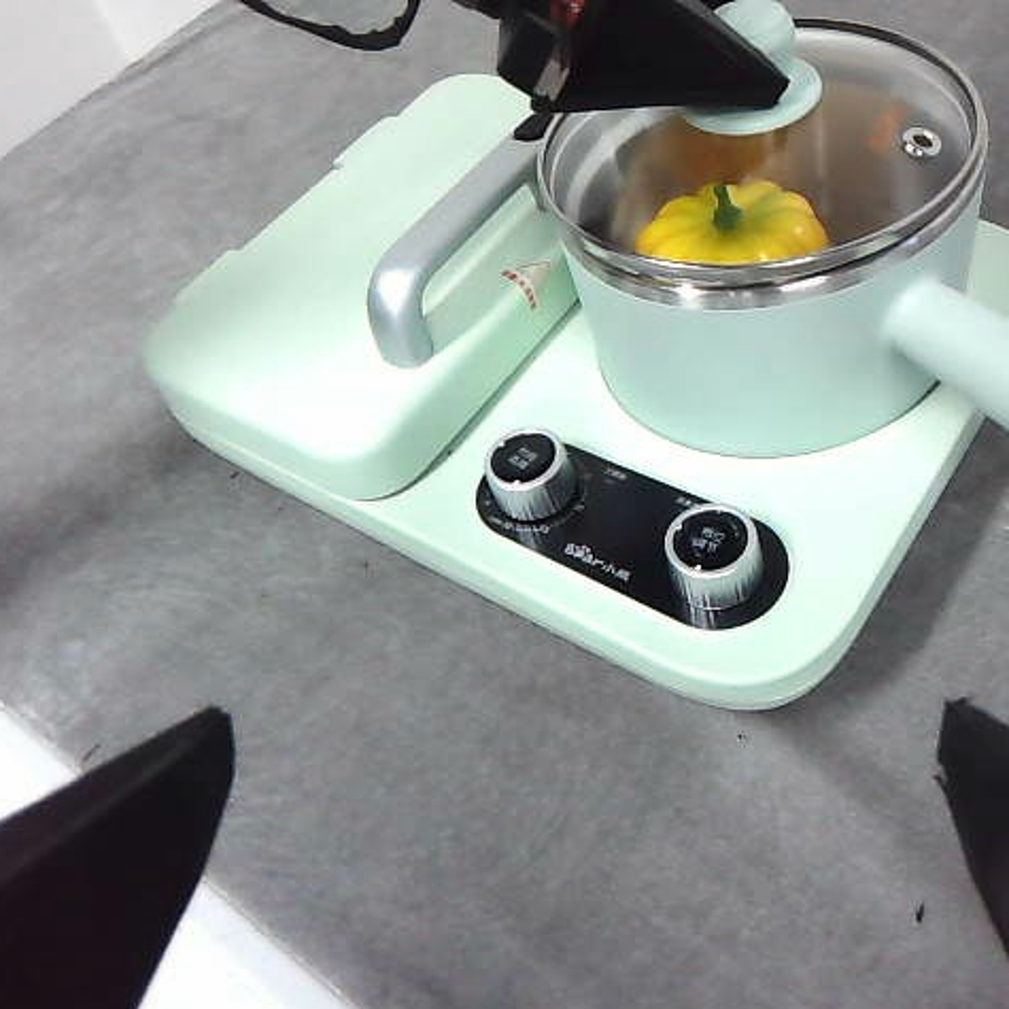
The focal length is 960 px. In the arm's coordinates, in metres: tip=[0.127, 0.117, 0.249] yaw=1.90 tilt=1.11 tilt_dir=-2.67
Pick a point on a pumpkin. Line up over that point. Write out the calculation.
Pumpkin: at (736, 224)
Spot straight below the gripper: below the picture
Offset right in the picture: about 0.030 m
Offset up in the picture: about 0.278 m
Picture right, in the arm's axes = (cos(yaw), sin(yaw)) = (cos(1.90), sin(1.90)) = (-0.323, 0.946)
Picture up, in the arm's axes = (-sin(yaw), cos(yaw)) = (-0.946, -0.323)
Move = offset right * picture right + offset up * picture up = 0.030 * (-0.323, 0.946) + 0.278 * (-0.946, -0.323) = (-0.273, -0.061) m
Target = tip + move = (0.127, 0.117) + (-0.273, -0.061) = (-0.146, 0.056) m
Distance to move = sqrt((-0.273)^2 + (-0.061)^2) = 0.280 m
Lined up already (within 0.02 m)? 0.280 >= 0.02, so no
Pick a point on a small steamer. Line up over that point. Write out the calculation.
Small steamer: at (780, 362)
Spot straight below the gripper: below the picture
Offset right in the picture: about 0.036 m
Offset up in the picture: about 0.198 m
Picture right, in the arm's axes = (cos(yaw), sin(yaw)) = (cos(1.90), sin(1.90)) = (-0.323, 0.946)
Picture up, in the arm's axes = (-sin(yaw), cos(yaw)) = (-0.946, -0.323)
Move = offset right * picture right + offset up * picture up = 0.036 * (-0.323, 0.946) + 0.198 * (-0.946, -0.323) = (-0.199, -0.030) m
Target = tip + move = (0.127, 0.117) + (-0.199, -0.030) = (-0.072, 0.087) m
Distance to move = sqrt((-0.199)^2 + (-0.030)^2) = 0.201 m
Lined up already (within 0.02 m)? 0.201 >= 0.02, so no
